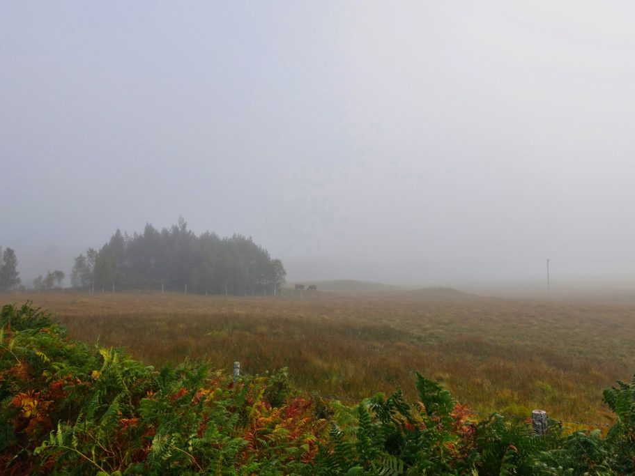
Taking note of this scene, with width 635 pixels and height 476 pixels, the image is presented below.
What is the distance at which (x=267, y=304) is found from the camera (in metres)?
40.5

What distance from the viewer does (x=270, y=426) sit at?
3375 mm

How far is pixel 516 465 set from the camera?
2.16m

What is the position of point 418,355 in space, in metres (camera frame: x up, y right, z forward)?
(-3.93, 3.34, 11.52)

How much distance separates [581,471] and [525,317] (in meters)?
28.3

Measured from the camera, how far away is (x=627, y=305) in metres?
36.4

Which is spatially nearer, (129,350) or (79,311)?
(129,350)

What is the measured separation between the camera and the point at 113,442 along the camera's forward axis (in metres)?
2.88

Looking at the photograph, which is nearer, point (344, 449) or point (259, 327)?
point (344, 449)

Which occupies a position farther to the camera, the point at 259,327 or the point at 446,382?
the point at 259,327

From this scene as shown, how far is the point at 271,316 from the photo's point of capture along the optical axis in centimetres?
2261

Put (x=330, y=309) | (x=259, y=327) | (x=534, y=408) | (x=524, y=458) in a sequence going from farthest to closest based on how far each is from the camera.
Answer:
1. (x=330, y=309)
2. (x=259, y=327)
3. (x=534, y=408)
4. (x=524, y=458)

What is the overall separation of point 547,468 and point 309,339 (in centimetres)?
1161

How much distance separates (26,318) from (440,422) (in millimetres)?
8707

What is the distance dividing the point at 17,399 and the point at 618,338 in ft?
77.3

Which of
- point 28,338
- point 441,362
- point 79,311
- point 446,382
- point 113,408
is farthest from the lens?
point 79,311

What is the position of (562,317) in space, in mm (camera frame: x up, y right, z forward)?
(-5955, 18150, 25977)

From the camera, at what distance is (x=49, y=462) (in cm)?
280

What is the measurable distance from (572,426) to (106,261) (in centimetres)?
6952

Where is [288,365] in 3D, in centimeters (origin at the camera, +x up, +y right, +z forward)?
(-337, -76, 906)

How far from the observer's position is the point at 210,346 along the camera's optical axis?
10.8 m

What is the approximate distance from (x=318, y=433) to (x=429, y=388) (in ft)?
5.65

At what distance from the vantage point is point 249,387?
170 inches
